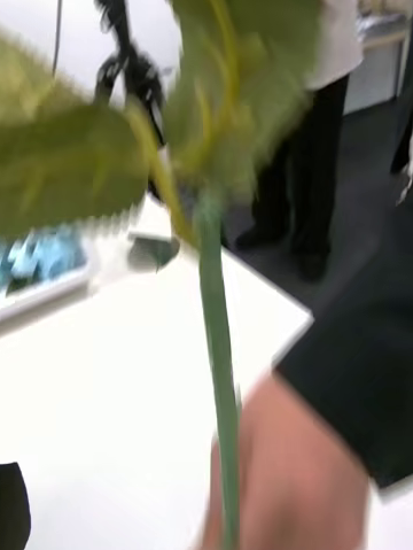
The picture puts pixel (281, 184) at a depth of 1.70 m.
From the camera's viewpoint, the farther of pixel (342, 219) and pixel (324, 250) is pixel (342, 219).
Along the depth axis, pixel (349, 131) lies beyond pixel (361, 211) by 0.73 m.
The segment joining pixel (324, 250) and pixel (349, 131) has a length of 1.41 m.
Compared with pixel (143, 420), pixel (387, 103) is farther from the lens by 2.54 m.
